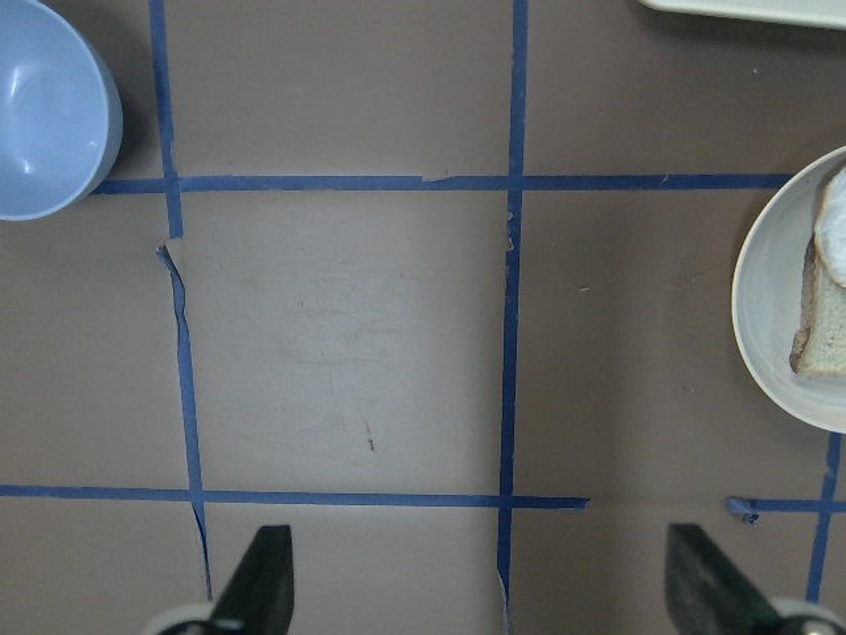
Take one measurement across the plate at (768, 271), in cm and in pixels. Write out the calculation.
True size ~ 15.5 cm
Edges: (788, 181), (788, 412)
Size in the image = 412 - 181 = 231 px
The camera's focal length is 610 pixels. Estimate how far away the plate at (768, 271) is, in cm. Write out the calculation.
Distance from the camera = focal length * true size / size in the image = 610 * 15.5 / 231 = 40.9 cm
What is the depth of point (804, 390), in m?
0.430
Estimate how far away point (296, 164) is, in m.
0.424
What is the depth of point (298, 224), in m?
0.432
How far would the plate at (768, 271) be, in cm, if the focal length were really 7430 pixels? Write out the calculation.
Distance from the camera = focal length * true size / size in the image = 7430 * 15.5 / 231 = 498.5 cm
